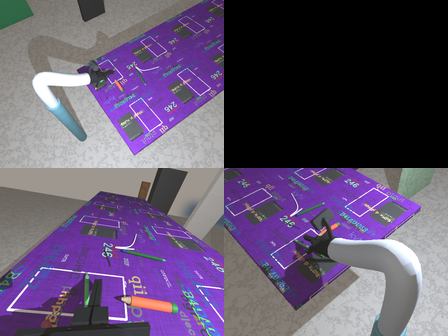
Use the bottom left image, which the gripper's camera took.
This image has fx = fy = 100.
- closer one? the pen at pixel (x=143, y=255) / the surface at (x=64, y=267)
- It looks like the surface at (x=64, y=267) is nearer.
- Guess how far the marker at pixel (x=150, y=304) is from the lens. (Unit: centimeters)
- Estimated at 17.1 centimetres.
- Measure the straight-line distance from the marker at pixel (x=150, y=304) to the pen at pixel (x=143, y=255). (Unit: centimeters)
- I'd say 15.4 centimetres.
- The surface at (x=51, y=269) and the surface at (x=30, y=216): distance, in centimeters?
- ~269.4 centimetres
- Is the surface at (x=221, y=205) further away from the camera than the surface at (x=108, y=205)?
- Yes.
